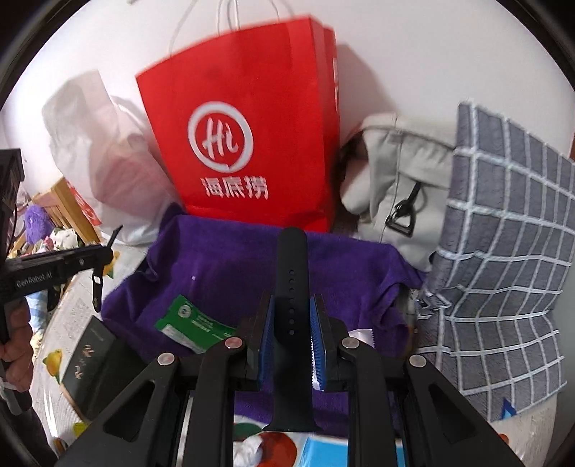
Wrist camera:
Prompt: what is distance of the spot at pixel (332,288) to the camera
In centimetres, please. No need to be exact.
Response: Roughly 25cm.

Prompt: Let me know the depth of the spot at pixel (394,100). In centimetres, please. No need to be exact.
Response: Around 23cm.

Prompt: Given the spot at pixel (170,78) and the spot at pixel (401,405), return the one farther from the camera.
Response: Probably the spot at pixel (170,78).

